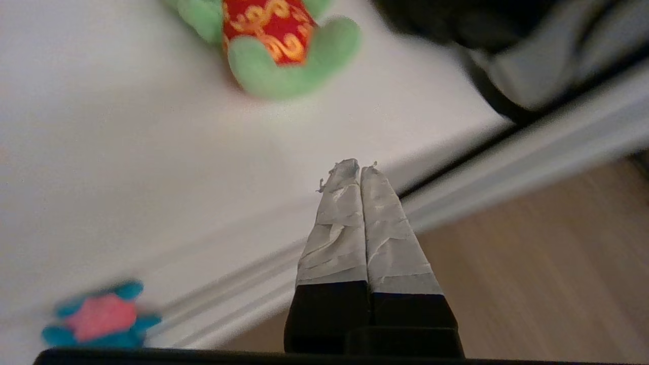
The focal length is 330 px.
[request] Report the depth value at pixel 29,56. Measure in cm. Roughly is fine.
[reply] 25cm
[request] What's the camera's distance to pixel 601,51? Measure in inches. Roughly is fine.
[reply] 14in
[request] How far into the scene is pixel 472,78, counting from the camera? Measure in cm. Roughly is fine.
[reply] 45cm
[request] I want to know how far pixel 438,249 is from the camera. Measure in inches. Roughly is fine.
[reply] 38in
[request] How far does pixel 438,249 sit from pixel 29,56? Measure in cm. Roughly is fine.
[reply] 96cm
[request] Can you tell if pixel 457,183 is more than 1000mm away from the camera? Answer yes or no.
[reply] No
